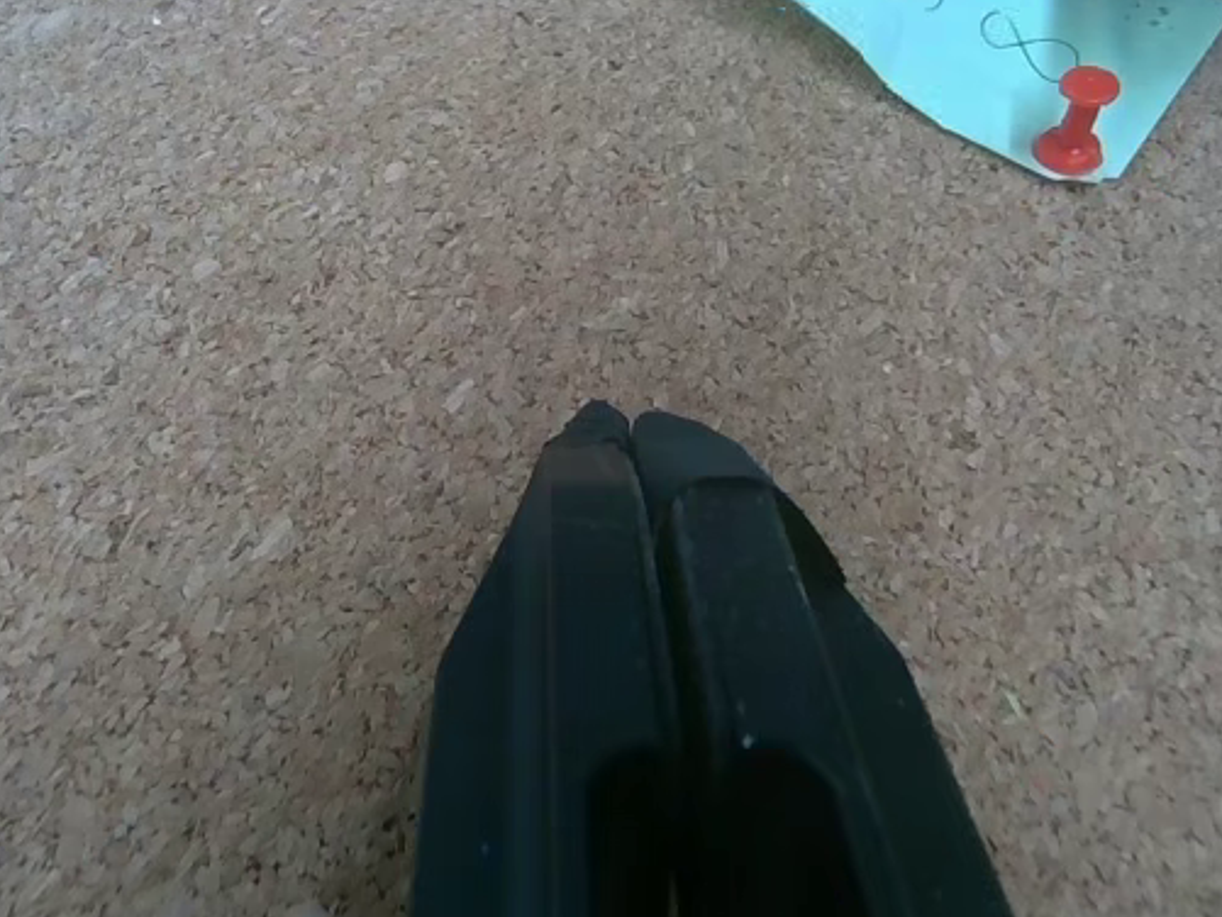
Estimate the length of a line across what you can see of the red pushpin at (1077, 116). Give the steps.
Actual span ≈ 1.4 cm
Opposite edges: (1063, 173), (1090, 66)
Span in pixels = √((1090 - 1063)² + (173 - 66)²) = 110 px
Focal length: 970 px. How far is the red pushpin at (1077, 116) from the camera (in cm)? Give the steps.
Distance = focal length × actual span / span in pixels = 970 × 1.4 / 110 = 12.3 cm
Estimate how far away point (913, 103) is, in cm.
13.4
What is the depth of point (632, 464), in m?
0.09
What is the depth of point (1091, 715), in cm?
9.1
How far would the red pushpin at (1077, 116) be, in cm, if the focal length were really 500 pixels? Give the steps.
Distance = focal length × actual span / span in pixels = 500 × 1.4 / 110 = 6.4 cm
